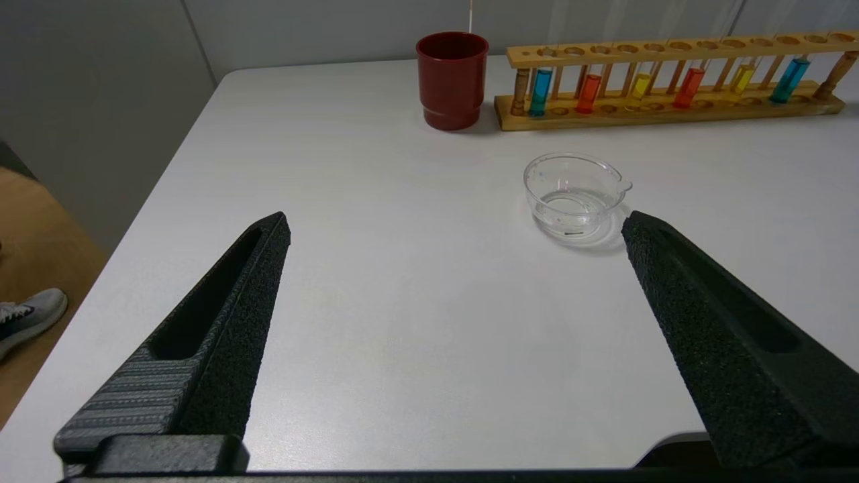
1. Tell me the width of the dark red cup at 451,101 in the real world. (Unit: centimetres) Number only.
7.4
